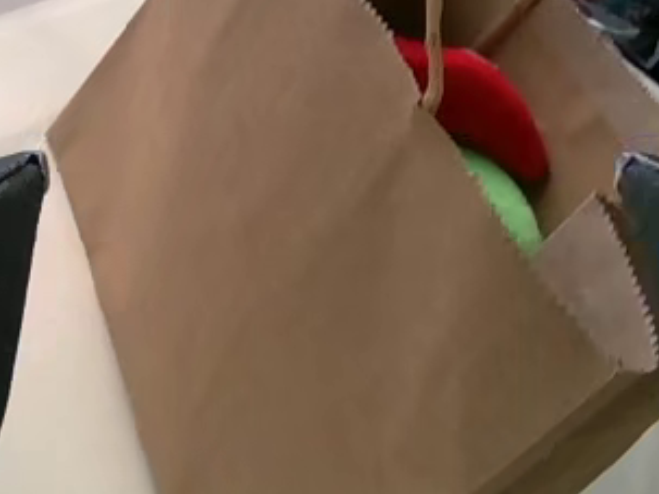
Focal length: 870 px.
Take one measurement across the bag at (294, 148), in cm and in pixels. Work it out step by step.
Real span ≈ 18.8 cm
Edges: (74, 213), (616, 55)
Span in pixels = √((616 − 74)² + (213 − 55)²) = 565 px
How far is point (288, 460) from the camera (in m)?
0.207
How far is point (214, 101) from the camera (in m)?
0.241
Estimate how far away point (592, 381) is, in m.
0.145
